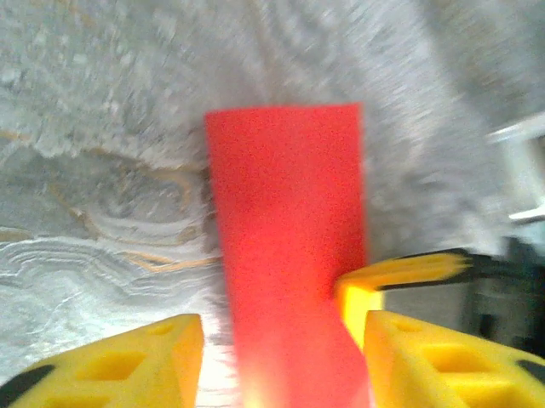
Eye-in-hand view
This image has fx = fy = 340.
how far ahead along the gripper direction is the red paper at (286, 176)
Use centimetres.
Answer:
8.0 centimeters
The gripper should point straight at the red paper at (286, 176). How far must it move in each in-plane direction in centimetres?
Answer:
right by 0.2 centimeters, then up by 1.5 centimeters
